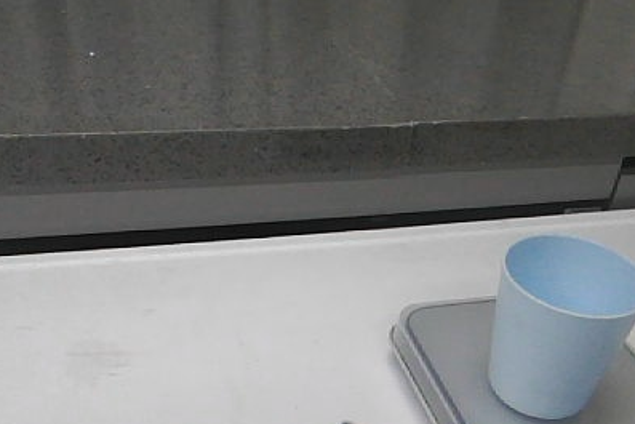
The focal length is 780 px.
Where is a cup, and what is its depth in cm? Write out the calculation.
Pixel: (573, 296)
Edges: (512, 406), (594, 242)
Apparent span = √((594 − 512)² + (406 − 242)²) = 183 px
Physical span ≈ 10.2 cm
Depth = focal length × physical span ÷ apparent span = 780 × 10.2 ÷ 183 = 43.5 cm
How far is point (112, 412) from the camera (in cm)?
46.8
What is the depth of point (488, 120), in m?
0.63
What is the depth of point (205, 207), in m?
0.62
